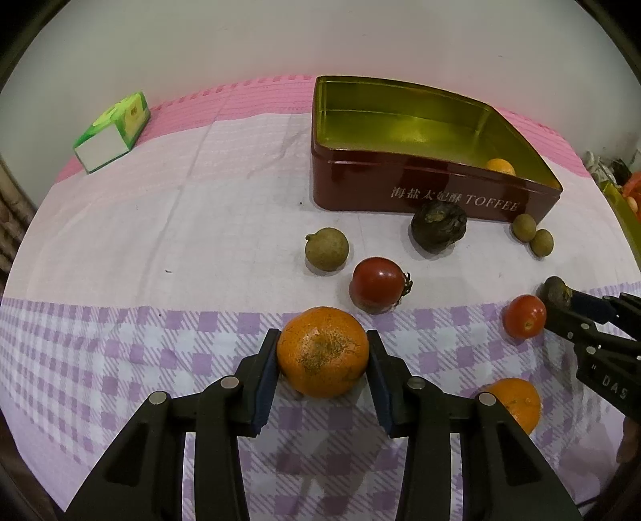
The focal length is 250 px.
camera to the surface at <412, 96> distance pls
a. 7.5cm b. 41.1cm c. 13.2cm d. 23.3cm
d. 23.3cm

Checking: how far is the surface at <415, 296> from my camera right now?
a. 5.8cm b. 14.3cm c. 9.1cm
b. 14.3cm

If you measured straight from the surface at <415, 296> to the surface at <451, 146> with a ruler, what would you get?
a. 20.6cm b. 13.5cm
a. 20.6cm

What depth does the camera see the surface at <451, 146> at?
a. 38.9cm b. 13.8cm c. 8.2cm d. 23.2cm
d. 23.2cm

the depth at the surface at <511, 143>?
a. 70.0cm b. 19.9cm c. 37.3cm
b. 19.9cm

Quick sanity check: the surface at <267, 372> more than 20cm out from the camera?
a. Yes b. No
b. No

